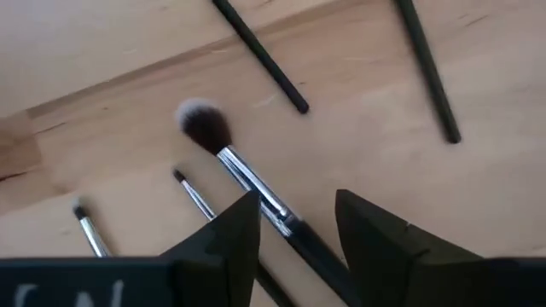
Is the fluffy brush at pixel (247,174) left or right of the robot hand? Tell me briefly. Going by the photo, left.
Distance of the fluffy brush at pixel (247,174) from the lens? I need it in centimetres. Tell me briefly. Close to 12.2 centimeters.
